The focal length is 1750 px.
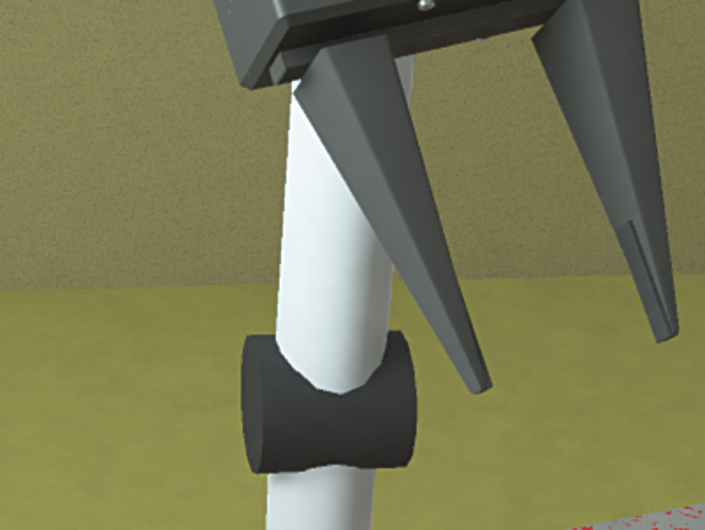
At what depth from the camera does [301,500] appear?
0.855m

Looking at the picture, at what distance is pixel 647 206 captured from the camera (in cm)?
51.7

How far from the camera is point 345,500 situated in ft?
2.809

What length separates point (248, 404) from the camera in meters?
0.861
